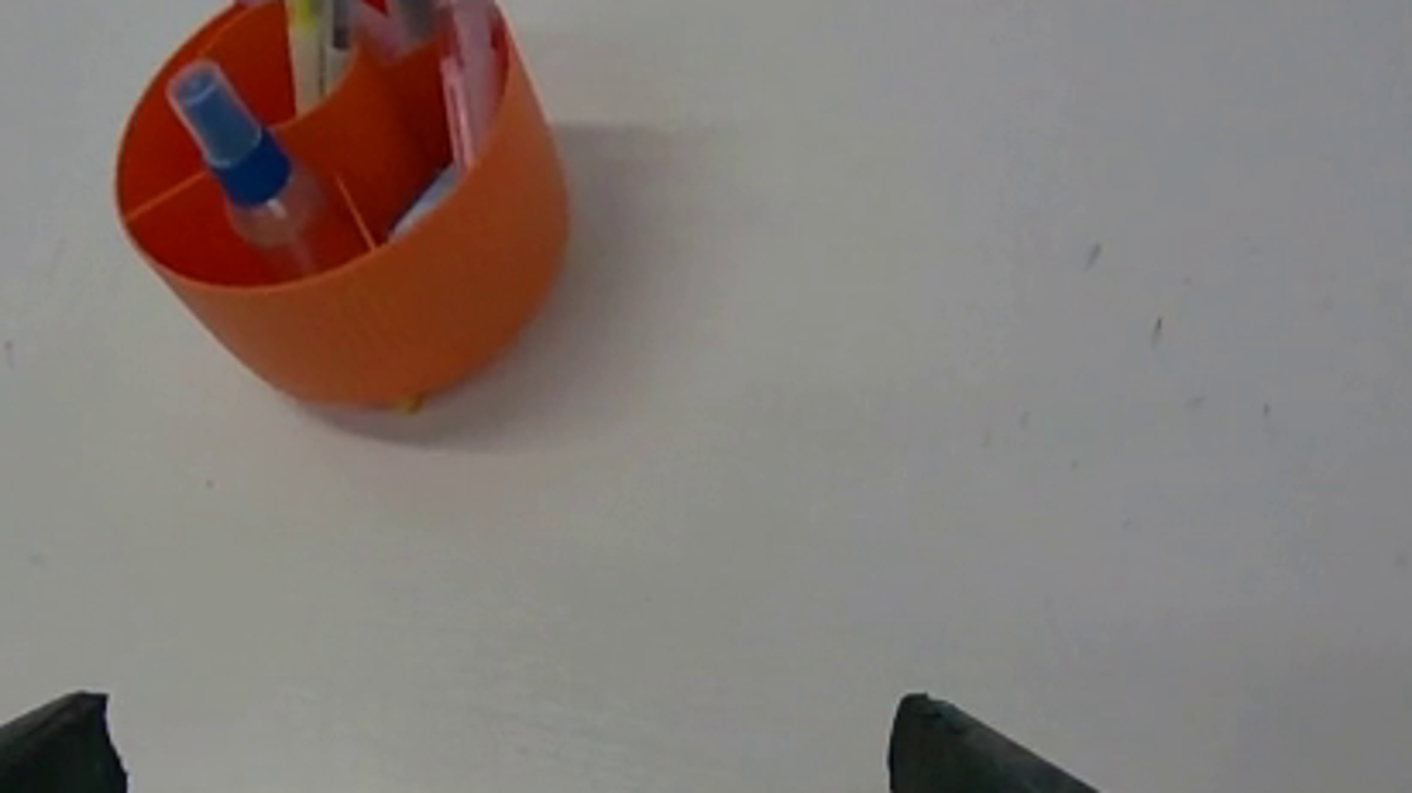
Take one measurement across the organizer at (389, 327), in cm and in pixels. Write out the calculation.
True size ≈ 15.7 cm
Opposite edges: (119, 193), (565, 220)
Size in the image = sqrt((565 - 119)^2 + (220 - 193)^2) = 447 px
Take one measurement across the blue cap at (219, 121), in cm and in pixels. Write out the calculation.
True size ≈ 4.2 cm
Opposite edges: (186, 71), (270, 197)
Size in the image = sqrt((270 - 186)^2 + (197 - 71)^2) = 151 px
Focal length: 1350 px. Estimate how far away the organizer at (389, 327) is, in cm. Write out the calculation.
Distance = focal length * true size / size in the image = 1350 * 15.7 / 447 = 47.4 cm
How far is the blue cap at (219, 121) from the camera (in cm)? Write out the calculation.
Distance = focal length * true size / size in the image = 1350 * 4.2 / 151 = 37.5 cm
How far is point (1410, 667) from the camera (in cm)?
36.8
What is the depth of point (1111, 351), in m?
0.434
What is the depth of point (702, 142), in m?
0.523
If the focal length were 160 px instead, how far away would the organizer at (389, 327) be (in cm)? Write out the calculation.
Distance = focal length * true size / size in the image = 160 * 15.7 / 447 = 5.6 cm
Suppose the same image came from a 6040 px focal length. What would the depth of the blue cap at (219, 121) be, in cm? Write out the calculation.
Distance = focal length * true size / size in the image = 6040 * 4.2 / 151 = 168.0 cm
